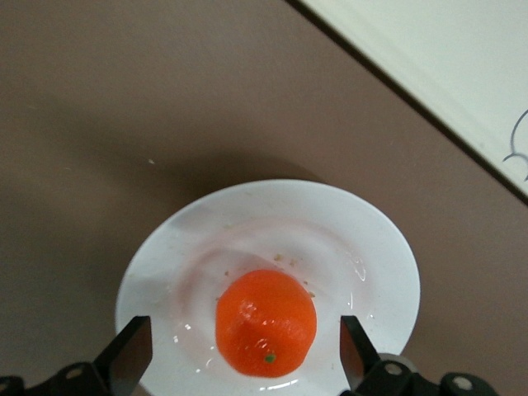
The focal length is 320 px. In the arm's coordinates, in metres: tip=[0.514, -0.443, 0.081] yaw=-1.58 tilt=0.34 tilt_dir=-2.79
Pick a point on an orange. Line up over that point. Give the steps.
Orange: pixel (266, 322)
Where the gripper would land: (239, 245)
Offset right in the image ~ 0.013 m
Offset up in the image ~ -0.023 m
Image right, in the arm's axes = (cos(yaw), sin(yaw)) = (cos(-1.58), sin(-1.58)) = (-0.009, -1.000)
Image up, in the arm's axes = (-sin(yaw), cos(yaw)) = (1.000, -0.009)
Move = offset right * image right + offset up * image up = 0.013 * (-0.009, -1.000) + (-0.023) * (1.000, -0.009) = (-0.023, -0.013) m
Goal = tip + move = (0.514, -0.443) + (-0.023, -0.013) = (0.491, -0.456) m
Length of the move = sqrt((-0.023)**2 + (-0.013)**2) = 0.026 m
Lined up already (within 0.02 m)? 0.026 >= 0.02, so no
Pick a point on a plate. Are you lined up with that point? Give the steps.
Plate: pixel (166, 239)
Where the gripper would land: (239, 245)
Offset right in the image ~ -0.048 m
Offset up in the image ~ 0.017 m
Image right, in the arm's axes = (cos(yaw), sin(yaw)) = (cos(-1.58), sin(-1.58)) = (-0.009, -1.000)
Image up, in the arm's axes = (-sin(yaw), cos(yaw)) = (1.000, -0.009)
Move = offset right * image right + offset up * image up = -0.048 * (-0.009, -1.000) + 0.017 * (1.000, -0.009) = (0.017, 0.048) m
Goal = tip + move = (0.514, -0.443) + (0.017, 0.048) = (0.531, -0.395) m
Length of the move = sqrt(0.017**2 + 0.048**2) = 0.051 m
Lined up (within 0.02 m)? 0.051 >= 0.02, so no
